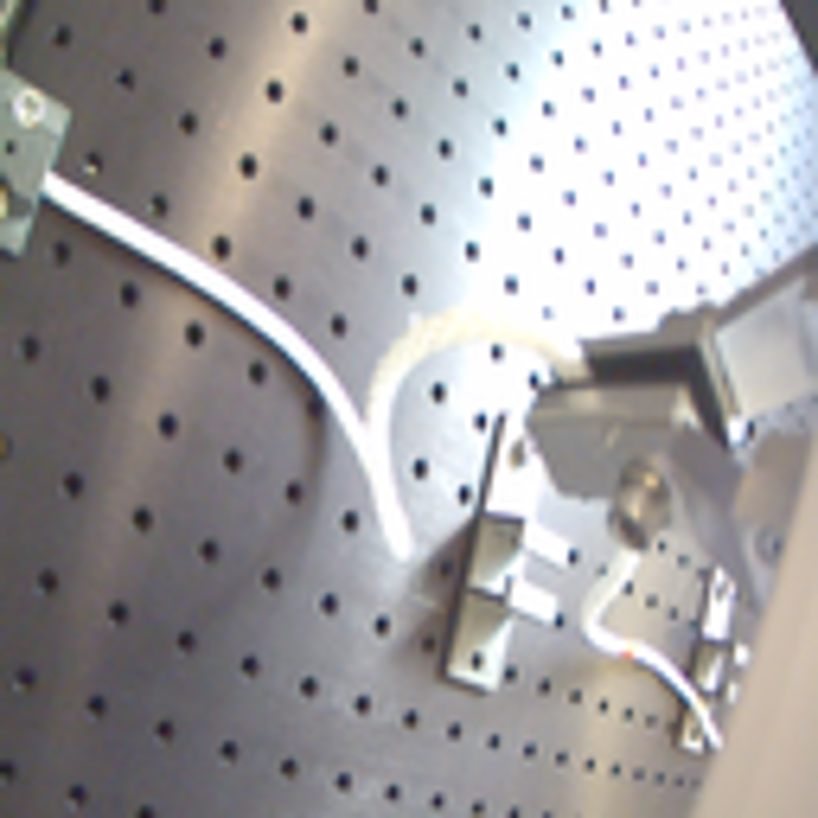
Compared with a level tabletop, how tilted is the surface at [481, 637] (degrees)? ~1 deg
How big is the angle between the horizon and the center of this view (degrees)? ~55 deg
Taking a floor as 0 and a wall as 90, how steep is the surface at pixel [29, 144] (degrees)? ~6 deg
